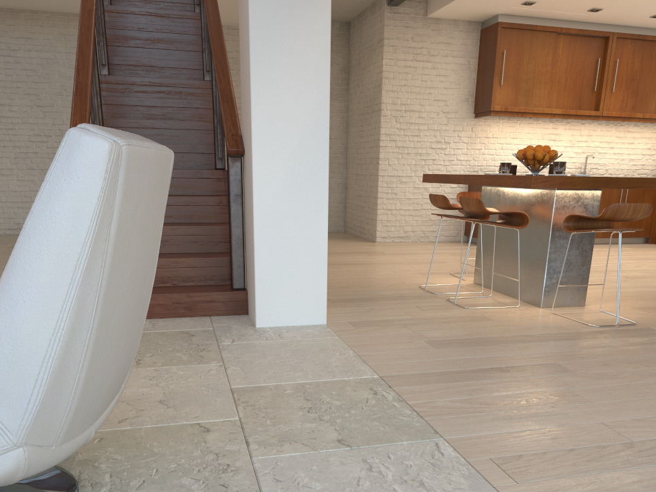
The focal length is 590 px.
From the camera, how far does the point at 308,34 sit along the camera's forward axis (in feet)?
11.4

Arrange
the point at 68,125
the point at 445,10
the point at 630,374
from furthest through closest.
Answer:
the point at 68,125 → the point at 445,10 → the point at 630,374

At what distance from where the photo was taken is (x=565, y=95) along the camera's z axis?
8.29 meters

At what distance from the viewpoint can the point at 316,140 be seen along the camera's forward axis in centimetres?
354

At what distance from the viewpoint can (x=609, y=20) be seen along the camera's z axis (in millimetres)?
8078

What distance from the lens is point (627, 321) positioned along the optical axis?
3.88 meters

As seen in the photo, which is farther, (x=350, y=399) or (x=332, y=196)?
(x=332, y=196)

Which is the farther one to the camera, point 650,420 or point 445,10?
point 445,10

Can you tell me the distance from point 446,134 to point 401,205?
110 cm

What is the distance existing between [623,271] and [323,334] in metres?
4.02

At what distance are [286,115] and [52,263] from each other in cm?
245

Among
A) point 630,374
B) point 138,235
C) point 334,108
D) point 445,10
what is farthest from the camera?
point 334,108

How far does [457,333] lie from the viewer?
350cm

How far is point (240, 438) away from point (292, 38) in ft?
7.50

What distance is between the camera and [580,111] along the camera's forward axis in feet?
27.2

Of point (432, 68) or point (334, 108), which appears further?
point (334, 108)

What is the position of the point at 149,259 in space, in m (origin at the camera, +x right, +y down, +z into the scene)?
(-0.45, 0.04, 1.52)

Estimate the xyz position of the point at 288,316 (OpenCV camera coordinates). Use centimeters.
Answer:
(-24, 43, 362)

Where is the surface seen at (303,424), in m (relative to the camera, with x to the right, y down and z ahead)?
(-0.09, 0.67, 2.14)

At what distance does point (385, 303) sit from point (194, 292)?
4.58 feet

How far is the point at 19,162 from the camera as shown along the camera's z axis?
8469 mm

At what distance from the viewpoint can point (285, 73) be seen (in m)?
3.46

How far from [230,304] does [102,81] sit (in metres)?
2.66
